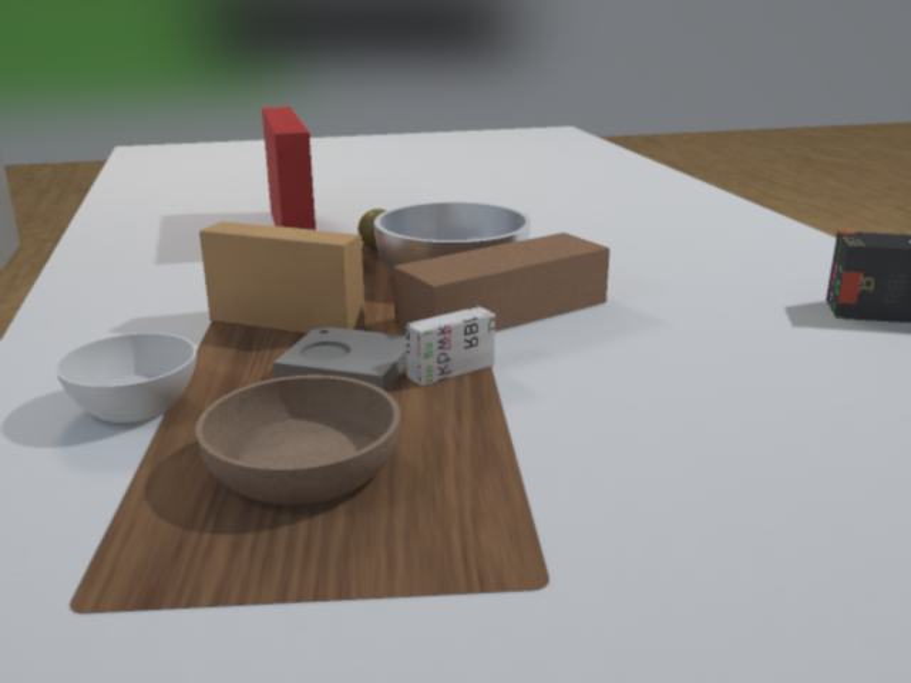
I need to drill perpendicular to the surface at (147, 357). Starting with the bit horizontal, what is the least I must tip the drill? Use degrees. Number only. 27
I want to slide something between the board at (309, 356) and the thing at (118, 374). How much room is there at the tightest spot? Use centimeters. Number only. 5.1
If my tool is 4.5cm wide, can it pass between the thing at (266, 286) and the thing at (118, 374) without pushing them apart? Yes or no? yes
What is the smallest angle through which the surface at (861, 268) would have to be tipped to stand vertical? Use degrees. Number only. 0
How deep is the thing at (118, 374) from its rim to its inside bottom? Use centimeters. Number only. 2.4
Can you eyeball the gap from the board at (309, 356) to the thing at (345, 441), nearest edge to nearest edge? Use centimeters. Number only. 4.3
